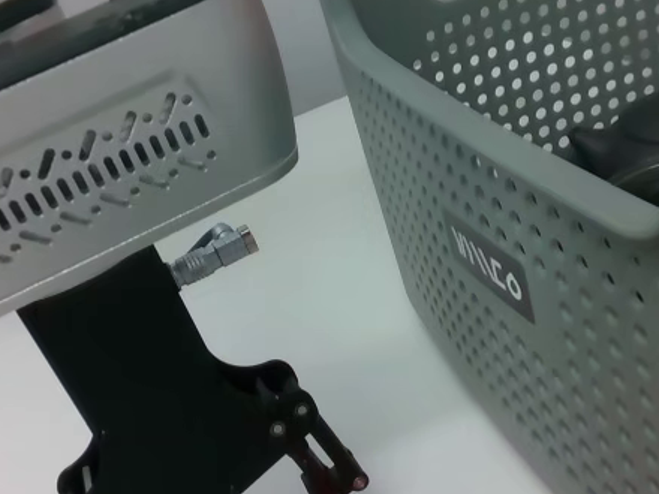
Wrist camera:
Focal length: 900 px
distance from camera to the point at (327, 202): 58 centimeters
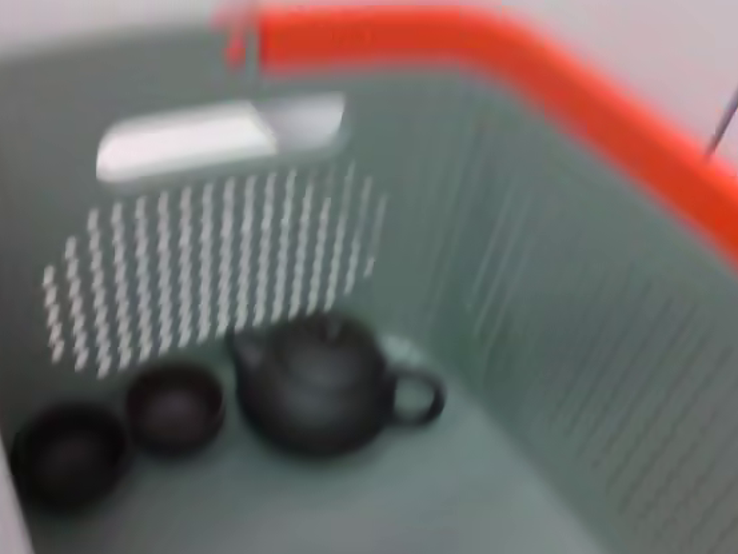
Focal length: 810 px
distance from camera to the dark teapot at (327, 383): 38 centimeters
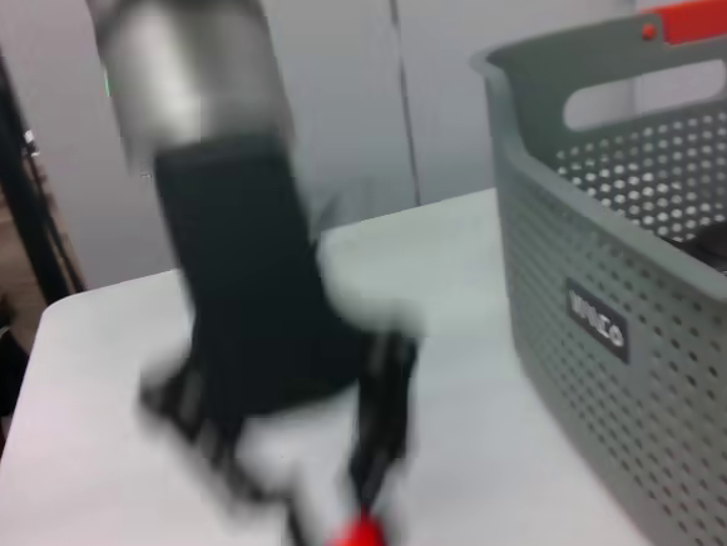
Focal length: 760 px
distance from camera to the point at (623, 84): 80 centimeters
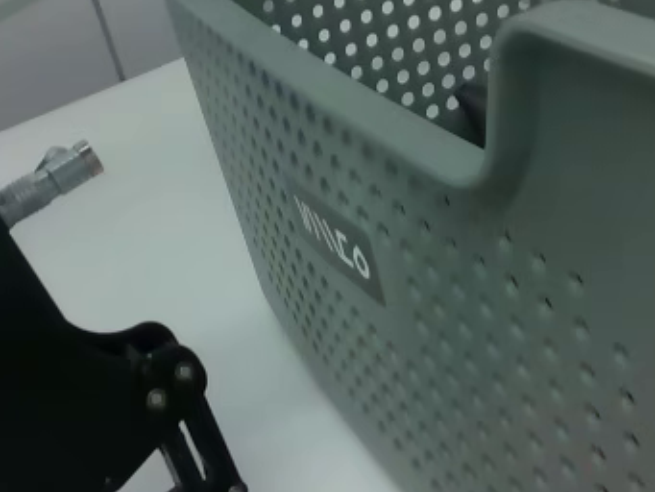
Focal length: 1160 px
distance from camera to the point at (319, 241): 32 centimeters
